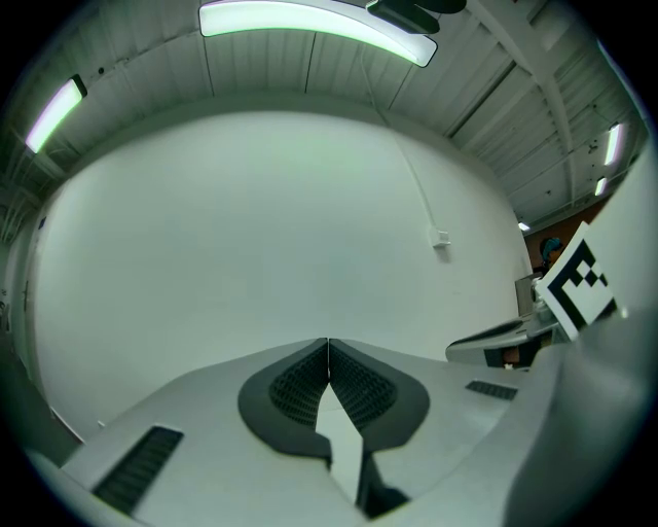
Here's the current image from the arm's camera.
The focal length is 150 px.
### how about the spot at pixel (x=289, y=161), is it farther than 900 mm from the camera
No

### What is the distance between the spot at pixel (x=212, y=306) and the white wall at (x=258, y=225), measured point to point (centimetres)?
Measured in 3D, the distance from the spot at pixel (x=212, y=306) to the white wall at (x=258, y=225) is 29.3 cm.

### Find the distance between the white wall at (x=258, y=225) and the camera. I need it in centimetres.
The depth of the white wall at (x=258, y=225) is 48.7 cm.

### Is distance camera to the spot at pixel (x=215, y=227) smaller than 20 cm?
No

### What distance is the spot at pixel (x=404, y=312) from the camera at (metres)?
The distance from the camera to the spot at pixel (x=404, y=312) is 0.523 m.

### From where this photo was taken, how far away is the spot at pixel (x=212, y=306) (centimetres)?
The spot at pixel (x=212, y=306) sits 39.1 cm from the camera.

